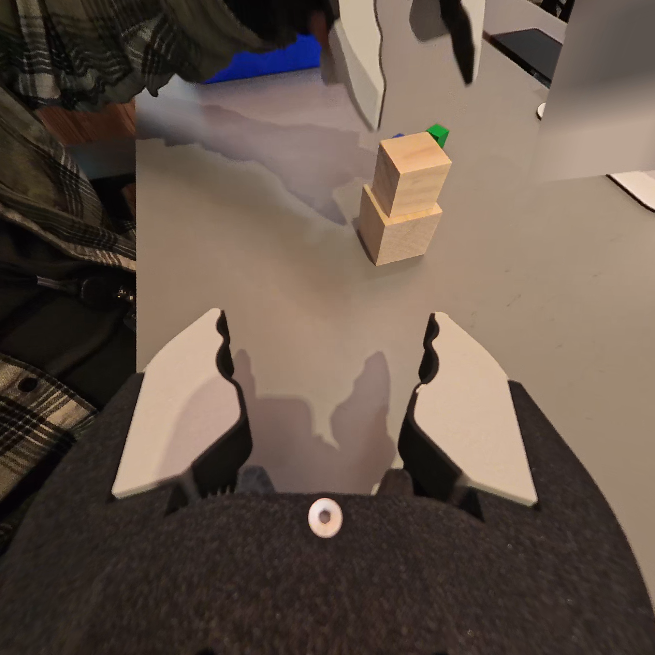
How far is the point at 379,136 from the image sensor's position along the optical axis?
0.354 meters

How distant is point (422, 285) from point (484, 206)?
131 mm

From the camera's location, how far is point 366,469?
18.5 cm

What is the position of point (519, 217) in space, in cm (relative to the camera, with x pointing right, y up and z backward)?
(20.1, 11.5, -28.7)

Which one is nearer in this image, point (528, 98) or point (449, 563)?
point (449, 563)

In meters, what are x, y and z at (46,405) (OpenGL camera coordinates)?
(-0.240, -0.067, -0.234)

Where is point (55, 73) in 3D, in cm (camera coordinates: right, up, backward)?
(-26.8, 25.1, -27.1)

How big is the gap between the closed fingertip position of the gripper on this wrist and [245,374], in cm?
10.7

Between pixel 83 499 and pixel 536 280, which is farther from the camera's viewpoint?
pixel 536 280

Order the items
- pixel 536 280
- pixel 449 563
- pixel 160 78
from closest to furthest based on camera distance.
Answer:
pixel 449 563
pixel 536 280
pixel 160 78

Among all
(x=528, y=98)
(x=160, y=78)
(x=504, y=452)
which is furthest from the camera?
(x=528, y=98)

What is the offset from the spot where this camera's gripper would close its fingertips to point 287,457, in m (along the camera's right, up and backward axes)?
(-0.028, -0.099, -0.045)

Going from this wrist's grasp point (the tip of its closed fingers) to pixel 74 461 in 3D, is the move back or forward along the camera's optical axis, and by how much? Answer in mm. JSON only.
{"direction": "back", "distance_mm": 83}

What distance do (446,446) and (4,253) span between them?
337mm

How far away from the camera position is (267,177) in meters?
0.321

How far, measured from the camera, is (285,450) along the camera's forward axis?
0.191 metres

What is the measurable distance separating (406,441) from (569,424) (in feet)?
0.650

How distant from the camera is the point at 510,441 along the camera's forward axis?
0.220 ft

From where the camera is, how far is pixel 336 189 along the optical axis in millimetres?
310

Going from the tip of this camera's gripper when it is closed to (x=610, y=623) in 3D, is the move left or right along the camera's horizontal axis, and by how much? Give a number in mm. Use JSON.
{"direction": "right", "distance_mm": 42}

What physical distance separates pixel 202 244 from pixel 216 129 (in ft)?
0.656

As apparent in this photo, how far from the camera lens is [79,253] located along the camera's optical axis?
0.289 metres

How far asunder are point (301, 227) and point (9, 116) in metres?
0.275

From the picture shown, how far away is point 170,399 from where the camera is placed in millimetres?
76

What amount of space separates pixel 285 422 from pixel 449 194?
29.1 cm

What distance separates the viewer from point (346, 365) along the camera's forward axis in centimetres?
21.8

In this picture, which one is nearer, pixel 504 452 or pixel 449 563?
pixel 449 563
